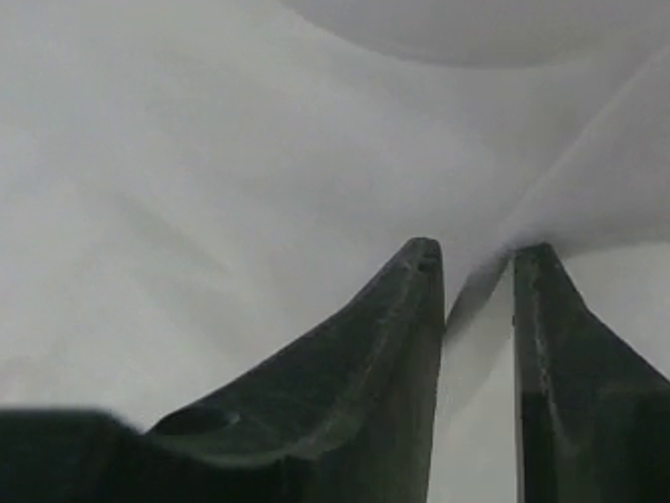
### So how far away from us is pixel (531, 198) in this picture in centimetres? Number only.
19.4

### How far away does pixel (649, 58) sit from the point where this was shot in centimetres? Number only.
17.3

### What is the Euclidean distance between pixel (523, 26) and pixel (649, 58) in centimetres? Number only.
10.4

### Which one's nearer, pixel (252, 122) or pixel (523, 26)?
pixel (523, 26)

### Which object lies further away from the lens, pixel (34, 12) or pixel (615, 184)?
pixel (34, 12)

